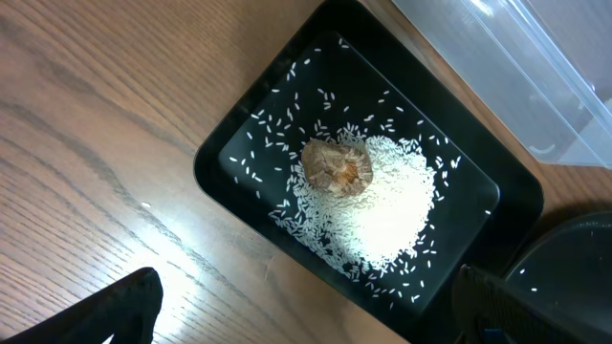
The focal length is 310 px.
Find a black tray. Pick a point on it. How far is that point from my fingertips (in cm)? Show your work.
Where the fingertips would meet: pixel (305, 282), depth ~ 9.5 cm
Black tray: pixel (358, 70), depth ~ 28.2 cm
Ahead = object depth - fingertip depth = 28.2 - 9.5 = 18.7 cm
Right of the fingertips ~ 4.6 cm
Down from the fingertips ~ -12.7 cm
Distance = sqrt(ahead**2 + right**2 + down**2) = sqrt(18.7**2 + 4.6**2 + (-12.7)**2) = 23.1 cm
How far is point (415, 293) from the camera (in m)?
0.305
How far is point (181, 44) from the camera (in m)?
0.253
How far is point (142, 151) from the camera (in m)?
0.249
